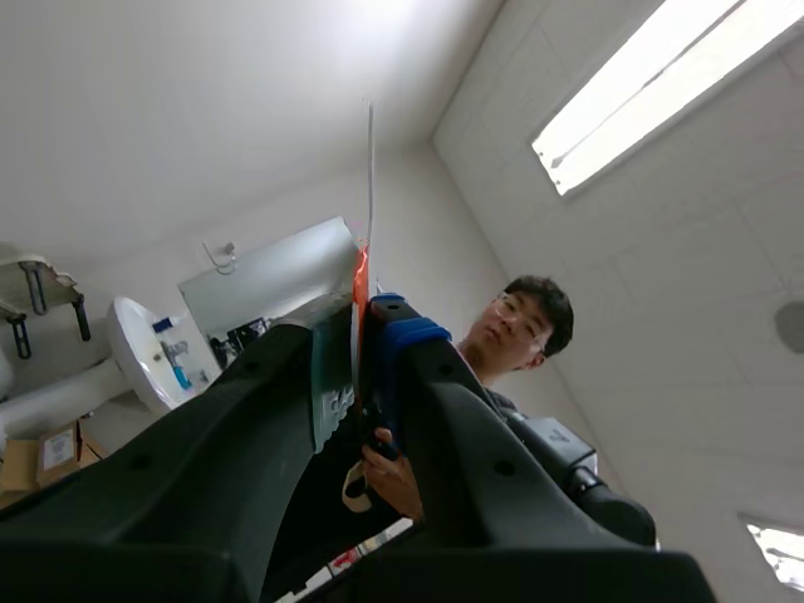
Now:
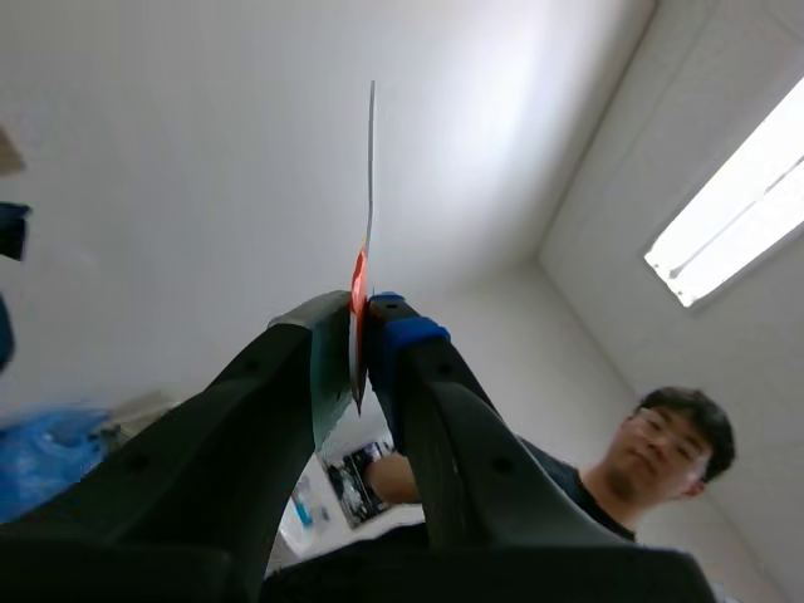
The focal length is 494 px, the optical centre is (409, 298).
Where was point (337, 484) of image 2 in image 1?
[219, 355]
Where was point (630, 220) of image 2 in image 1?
[522, 105]
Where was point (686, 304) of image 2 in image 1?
[561, 193]
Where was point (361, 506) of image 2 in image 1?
hidden
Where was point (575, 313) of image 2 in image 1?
[463, 199]
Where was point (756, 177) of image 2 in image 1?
[637, 71]
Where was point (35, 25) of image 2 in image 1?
out of view
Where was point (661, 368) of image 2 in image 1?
[533, 254]
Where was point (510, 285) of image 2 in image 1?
[403, 166]
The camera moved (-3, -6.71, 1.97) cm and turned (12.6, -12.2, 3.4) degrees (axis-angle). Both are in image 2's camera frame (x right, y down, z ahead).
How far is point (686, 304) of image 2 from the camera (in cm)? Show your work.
Match in image 1: (561, 193)
Lens distortion: small
Without the rotation = (561, 193) rotated by (-12.6, 12.2, -3.4) degrees = (677, 286)
Disparity in y = 286 - 304 = -18 px
Pixels from centre = 286 - 298 = -12 px
Depth = (focal length * move down - pixels from centre * move ahead) / disparity = (494 * (-6.71) - (-12) * 1.97) / (-18) = (-3314.74 - (-23.64)) / (-18) = -3291.1 / (-18) = 182.8 cm
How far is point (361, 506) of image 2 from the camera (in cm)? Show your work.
Match in image 1: hidden, so can't triangulate
Depth by eye ≈ 242.5 cm
